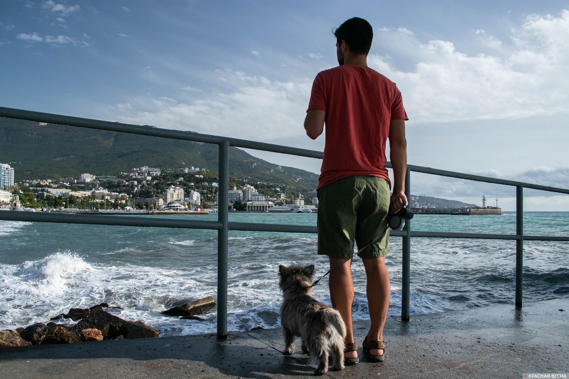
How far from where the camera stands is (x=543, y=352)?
2.40 meters

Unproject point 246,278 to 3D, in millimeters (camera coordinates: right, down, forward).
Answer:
(-698, 1656, 7547)

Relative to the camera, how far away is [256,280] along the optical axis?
730 cm

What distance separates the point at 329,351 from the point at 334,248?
0.51m

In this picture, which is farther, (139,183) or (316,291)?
(316,291)

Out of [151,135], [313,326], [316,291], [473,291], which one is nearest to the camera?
[313,326]

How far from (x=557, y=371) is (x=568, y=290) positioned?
259 inches

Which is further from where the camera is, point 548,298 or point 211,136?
point 548,298

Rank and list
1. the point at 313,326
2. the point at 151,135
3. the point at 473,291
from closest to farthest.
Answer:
the point at 313,326, the point at 151,135, the point at 473,291

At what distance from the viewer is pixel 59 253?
11.4m

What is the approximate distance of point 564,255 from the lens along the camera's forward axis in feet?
37.2

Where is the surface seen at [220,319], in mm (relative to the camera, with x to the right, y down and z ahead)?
(-391, 794, 2482)

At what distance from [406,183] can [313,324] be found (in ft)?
5.21

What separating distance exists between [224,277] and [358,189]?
3.29ft

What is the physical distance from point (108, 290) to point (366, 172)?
6331 millimetres

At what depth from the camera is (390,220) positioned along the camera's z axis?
2.20 m

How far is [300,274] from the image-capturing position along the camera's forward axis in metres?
2.29

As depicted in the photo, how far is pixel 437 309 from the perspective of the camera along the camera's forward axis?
17.7ft

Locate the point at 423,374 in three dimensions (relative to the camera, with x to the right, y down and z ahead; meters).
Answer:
(0.68, 0.90, 1.99)

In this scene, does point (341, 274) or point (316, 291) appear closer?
point (341, 274)

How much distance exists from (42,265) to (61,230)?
7688 mm

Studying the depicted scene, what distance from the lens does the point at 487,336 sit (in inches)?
108

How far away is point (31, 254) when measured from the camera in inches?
460
